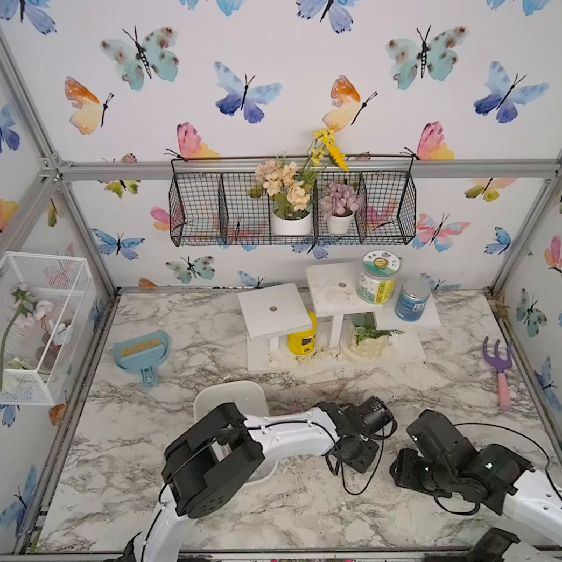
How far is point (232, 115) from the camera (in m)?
0.885
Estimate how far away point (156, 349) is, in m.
1.085
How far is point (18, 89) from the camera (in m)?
0.807
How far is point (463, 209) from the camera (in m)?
1.041
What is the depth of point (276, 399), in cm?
100.2
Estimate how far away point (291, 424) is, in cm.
58.8
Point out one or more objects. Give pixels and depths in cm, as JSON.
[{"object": "teal dustpan brush", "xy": [135, 355], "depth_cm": 105.9}, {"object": "purple pink garden fork", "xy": [500, 365], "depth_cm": 106.3}, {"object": "blue lid jar", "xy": [410, 303], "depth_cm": 90.8}, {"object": "white tiered display stand", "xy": [322, 317], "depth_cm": 88.5}, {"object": "white wire cage shelf", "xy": [23, 331], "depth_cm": 76.0}, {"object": "shell planter with greenery", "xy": [366, 341], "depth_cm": 99.9}]
